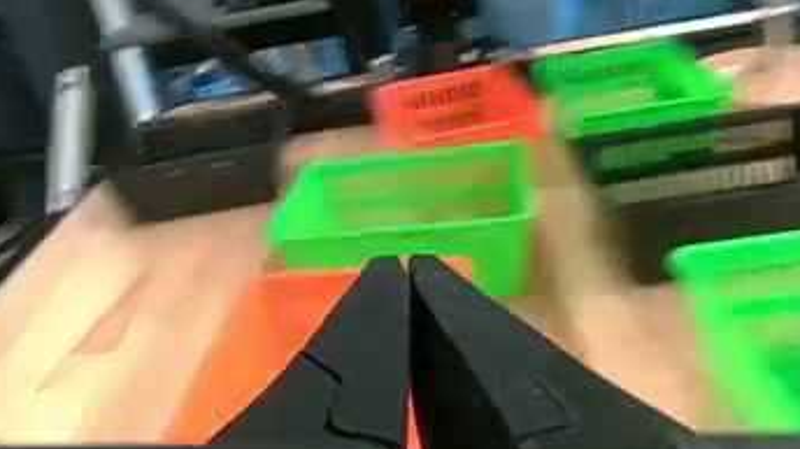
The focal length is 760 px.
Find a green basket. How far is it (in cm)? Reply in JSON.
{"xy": [429, 201], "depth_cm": 51.0}
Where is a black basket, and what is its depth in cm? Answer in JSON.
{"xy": [656, 168], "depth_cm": 48.2}
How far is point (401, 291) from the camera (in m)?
0.091
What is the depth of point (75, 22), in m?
0.730
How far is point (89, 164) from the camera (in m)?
0.742
